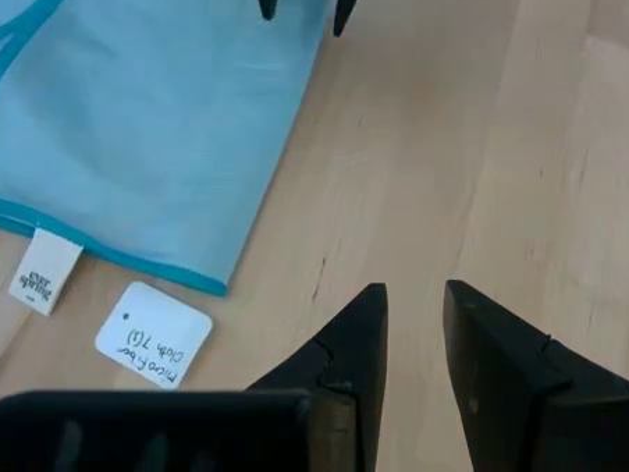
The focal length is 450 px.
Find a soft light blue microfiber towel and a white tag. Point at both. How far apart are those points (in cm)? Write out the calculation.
Soft light blue microfiber towel: pixel (114, 81), depth ≈ 24.1 cm
White tag: pixel (155, 330), depth ≈ 20.8 cm
Gap in the image plane ≈ 13.2 cm
Depth gap = 24.1 − 20.8 = 3.3 cm
Straight-line distance = √(gap in the image plane² + depth gap²) = √(13.2² + 3.3²) = 13.6 cm
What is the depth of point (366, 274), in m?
0.227
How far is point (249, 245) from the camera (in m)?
0.225
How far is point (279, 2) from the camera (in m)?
0.266
